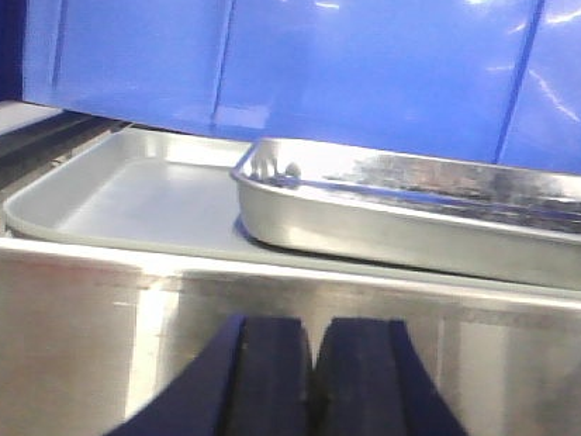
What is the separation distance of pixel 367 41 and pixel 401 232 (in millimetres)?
244

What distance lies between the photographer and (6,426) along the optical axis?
190 millimetres

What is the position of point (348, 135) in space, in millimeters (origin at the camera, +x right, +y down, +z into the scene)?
(39, -56, 471)

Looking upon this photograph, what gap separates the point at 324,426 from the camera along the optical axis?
88mm

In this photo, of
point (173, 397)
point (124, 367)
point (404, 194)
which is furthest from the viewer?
point (404, 194)

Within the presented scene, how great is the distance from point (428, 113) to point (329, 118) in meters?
0.07

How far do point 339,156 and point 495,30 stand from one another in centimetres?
15.4

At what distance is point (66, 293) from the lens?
0.19 metres

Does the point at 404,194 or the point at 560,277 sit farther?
the point at 404,194

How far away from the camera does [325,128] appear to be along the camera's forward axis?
1.537ft

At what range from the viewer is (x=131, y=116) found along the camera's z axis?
1.502 ft

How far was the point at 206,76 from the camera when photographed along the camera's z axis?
0.46 m

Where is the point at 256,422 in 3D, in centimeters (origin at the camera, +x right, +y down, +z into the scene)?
(-0.4, 2.6, 8.8)

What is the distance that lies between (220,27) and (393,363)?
1.277ft

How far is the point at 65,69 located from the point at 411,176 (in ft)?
0.78

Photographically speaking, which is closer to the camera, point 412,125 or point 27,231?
point 27,231

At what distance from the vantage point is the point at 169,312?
0.19 m

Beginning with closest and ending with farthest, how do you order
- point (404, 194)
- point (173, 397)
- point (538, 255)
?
1. point (173, 397)
2. point (538, 255)
3. point (404, 194)

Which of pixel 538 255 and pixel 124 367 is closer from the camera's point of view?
pixel 124 367

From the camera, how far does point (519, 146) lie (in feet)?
1.60

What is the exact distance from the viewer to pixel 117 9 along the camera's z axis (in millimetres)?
457

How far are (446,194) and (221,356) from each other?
0.32 meters

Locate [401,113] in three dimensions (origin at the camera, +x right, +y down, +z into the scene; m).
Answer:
(0.077, -0.073, 0.480)
